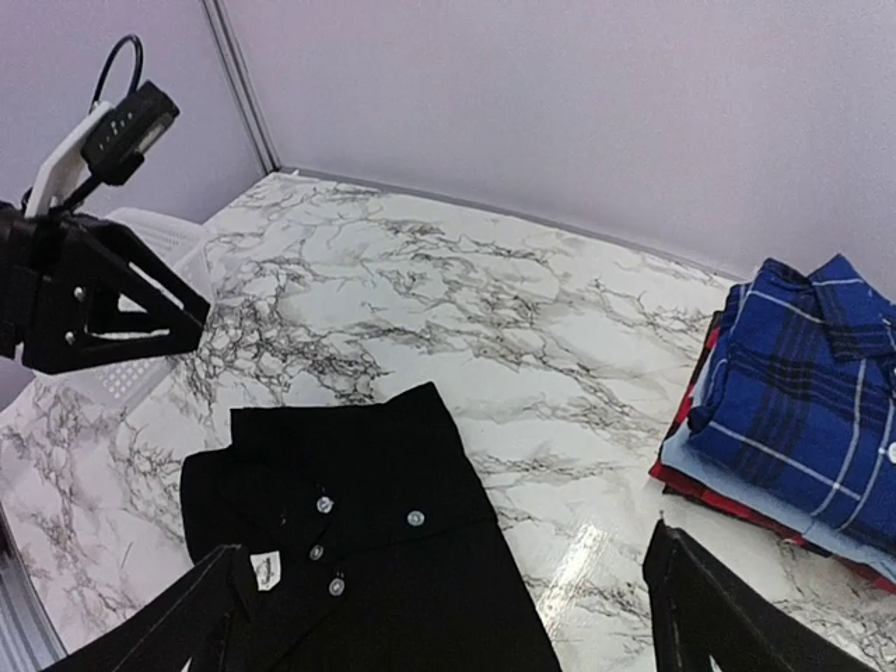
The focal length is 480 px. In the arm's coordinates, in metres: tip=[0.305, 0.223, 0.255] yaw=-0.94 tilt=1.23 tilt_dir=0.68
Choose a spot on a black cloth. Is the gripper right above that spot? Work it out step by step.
Black cloth: at (371, 489)
Going straight down, the gripper lands at: (494, 665)
Gap right in the image ≈ -0.082 m
Gap up in the image ≈ 0.130 m
Image right, in the arm's axes = (cos(yaw), sin(yaw)) = (cos(-0.94), sin(-0.94)) = (0.590, -0.808)
Image up, in the arm's axes = (-sin(yaw), cos(yaw)) = (0.808, 0.590)
Move = gap right × image right + gap up × image up = -0.082 × (0.590, -0.808) + 0.130 × (0.808, 0.590) = (0.057, 0.143) m
New position = tip + move = (0.305, 0.223) + (0.057, 0.143) = (0.362, 0.366) m
Length of the move = √(0.057² + 0.143²) = 0.154 m
Lined up (within 0.02 m)? 0.154 ≥ 0.02, so no
